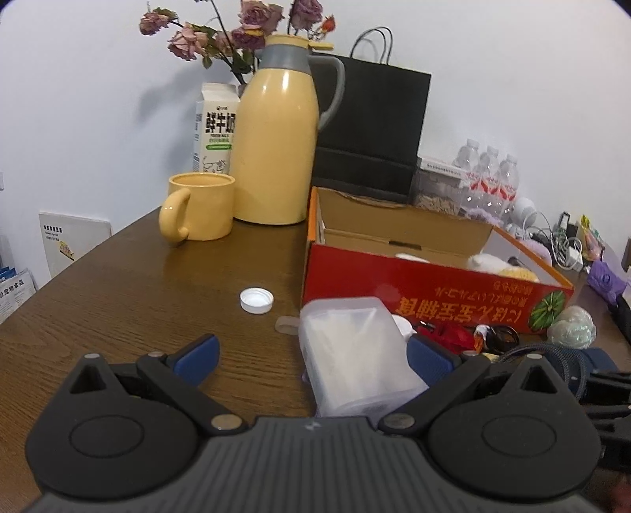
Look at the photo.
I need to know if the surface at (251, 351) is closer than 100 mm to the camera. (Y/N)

N

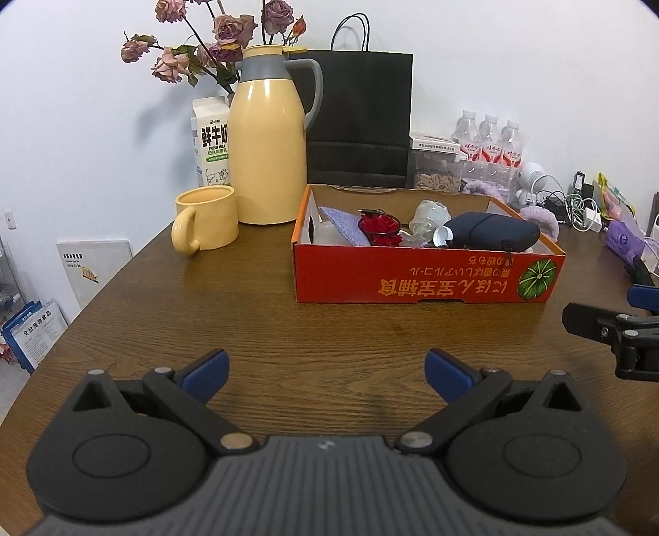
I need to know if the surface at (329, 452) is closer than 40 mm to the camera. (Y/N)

N

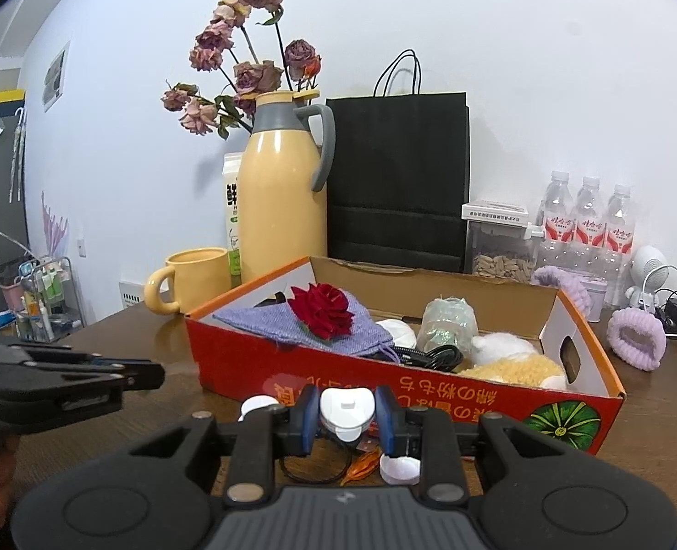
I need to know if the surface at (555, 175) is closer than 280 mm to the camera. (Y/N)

N

